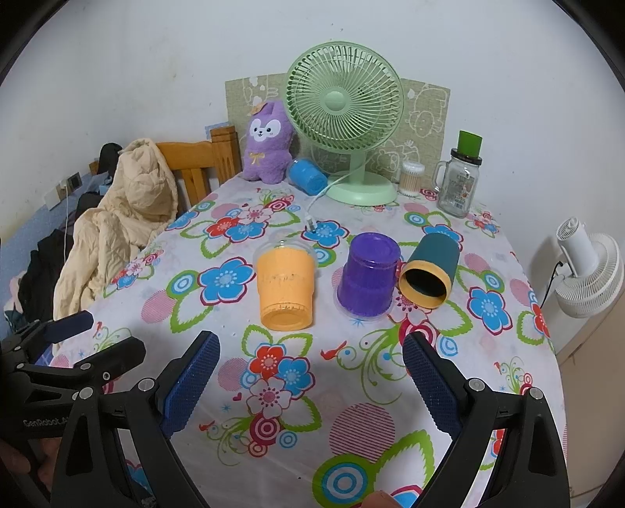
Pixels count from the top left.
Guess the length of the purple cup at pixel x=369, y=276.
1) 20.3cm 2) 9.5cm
2) 9.5cm
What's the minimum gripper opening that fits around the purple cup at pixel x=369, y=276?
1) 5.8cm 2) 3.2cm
1) 5.8cm
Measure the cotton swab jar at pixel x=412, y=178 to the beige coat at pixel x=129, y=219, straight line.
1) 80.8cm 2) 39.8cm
1) 80.8cm
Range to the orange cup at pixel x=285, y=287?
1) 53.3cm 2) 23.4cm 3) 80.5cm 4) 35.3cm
2) 23.4cm
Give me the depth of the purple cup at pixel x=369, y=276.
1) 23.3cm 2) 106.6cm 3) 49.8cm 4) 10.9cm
1) 23.3cm
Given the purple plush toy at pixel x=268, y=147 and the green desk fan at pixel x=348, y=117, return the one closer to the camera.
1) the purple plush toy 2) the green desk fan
2) the green desk fan
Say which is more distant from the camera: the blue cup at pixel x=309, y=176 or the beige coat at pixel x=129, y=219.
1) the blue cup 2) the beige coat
2) the beige coat
